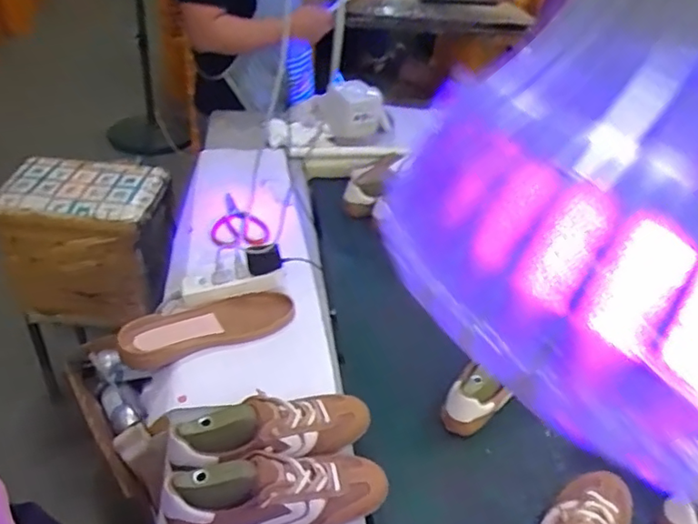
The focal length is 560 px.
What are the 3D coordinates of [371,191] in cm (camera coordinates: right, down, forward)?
(5.1, -16.2, 128.6)

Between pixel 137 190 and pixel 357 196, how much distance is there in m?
0.584

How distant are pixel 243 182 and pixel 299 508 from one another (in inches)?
30.29

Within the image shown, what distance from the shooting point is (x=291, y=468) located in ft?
2.109

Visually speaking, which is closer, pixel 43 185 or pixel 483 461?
pixel 483 461

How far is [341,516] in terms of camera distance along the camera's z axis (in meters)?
0.651

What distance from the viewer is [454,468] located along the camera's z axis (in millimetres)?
819

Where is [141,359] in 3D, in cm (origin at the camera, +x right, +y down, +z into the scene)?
(-30.5, 14.3, 81.9)

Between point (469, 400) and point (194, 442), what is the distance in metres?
0.382

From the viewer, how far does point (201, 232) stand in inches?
44.49

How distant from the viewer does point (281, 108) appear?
162.2cm

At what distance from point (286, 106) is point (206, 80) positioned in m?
0.244

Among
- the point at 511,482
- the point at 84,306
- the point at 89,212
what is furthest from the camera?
the point at 84,306

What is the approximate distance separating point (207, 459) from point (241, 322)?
294 millimetres

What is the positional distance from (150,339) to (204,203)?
41.3cm

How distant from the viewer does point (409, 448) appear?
0.856m

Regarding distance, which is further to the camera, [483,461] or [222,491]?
[483,461]

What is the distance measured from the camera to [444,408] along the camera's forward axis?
0.850 metres

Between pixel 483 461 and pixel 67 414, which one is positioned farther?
pixel 67 414

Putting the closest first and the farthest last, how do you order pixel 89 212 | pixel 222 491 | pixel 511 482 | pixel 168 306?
pixel 222 491, pixel 511 482, pixel 168 306, pixel 89 212

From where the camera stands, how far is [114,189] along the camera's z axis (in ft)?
4.682

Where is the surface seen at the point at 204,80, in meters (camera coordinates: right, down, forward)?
(-0.417, -0.524, 1.616)

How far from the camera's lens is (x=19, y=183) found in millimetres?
1426
